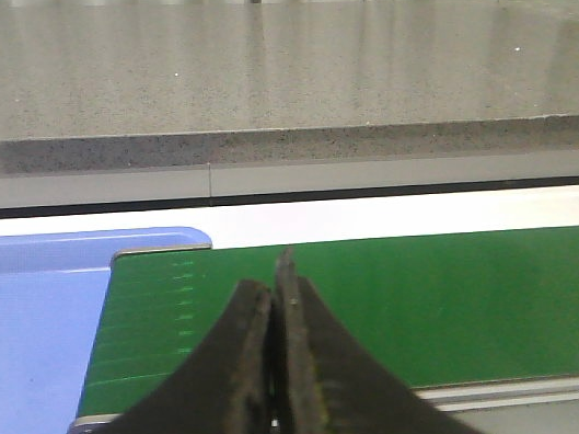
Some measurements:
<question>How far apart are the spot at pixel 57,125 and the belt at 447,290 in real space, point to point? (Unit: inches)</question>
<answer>16.9</answer>
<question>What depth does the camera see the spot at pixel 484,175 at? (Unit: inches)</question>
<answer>25.1</answer>
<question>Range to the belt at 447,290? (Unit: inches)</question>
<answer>15.6</answer>
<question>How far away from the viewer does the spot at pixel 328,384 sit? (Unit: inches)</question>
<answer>2.9</answer>
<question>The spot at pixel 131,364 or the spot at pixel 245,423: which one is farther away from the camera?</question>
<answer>spot at pixel 131,364</answer>
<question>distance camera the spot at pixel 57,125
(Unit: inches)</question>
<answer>22.3</answer>
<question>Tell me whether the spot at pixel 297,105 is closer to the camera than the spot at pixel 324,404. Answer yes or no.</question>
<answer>No</answer>
